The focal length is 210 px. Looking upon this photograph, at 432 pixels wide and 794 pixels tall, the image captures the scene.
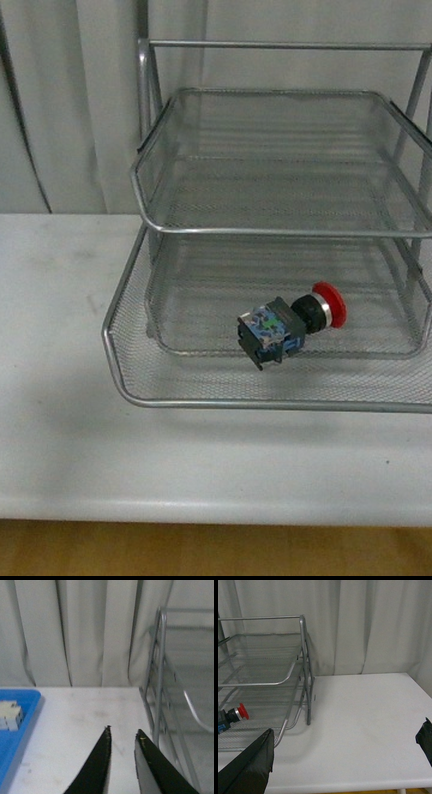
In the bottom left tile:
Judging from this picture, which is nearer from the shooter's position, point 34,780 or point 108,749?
point 108,749

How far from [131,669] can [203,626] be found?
20.9 centimetres

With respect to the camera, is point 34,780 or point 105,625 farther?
point 105,625

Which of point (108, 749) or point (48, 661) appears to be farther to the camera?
point (48, 661)

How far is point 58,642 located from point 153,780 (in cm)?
51.2

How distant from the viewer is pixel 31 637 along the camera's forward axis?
52.9 centimetres

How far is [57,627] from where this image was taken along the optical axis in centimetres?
51.9

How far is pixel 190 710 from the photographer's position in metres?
0.27

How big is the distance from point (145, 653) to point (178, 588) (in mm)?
171

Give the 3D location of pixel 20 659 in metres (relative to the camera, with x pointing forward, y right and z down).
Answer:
(0.568, -0.236, -0.076)

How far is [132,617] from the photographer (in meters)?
0.50

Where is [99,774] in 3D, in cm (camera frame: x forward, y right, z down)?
(6.9, -0.2, 2.8)

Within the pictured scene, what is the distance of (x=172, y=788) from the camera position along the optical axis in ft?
0.21

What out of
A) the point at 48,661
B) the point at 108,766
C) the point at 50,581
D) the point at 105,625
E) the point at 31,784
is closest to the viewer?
the point at 108,766

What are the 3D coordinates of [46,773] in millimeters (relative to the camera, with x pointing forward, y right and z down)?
(388, -110, 160)

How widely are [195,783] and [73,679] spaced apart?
1.415ft

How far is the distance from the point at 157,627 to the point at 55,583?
246mm

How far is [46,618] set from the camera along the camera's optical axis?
501mm

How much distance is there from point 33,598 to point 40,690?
0.27 m

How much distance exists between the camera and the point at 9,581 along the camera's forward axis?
45.7 cm

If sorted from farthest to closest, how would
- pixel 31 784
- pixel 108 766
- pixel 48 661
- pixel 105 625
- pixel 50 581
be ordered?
1. pixel 48 661
2. pixel 105 625
3. pixel 50 581
4. pixel 31 784
5. pixel 108 766

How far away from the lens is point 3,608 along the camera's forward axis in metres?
0.49

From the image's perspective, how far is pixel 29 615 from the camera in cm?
49.6
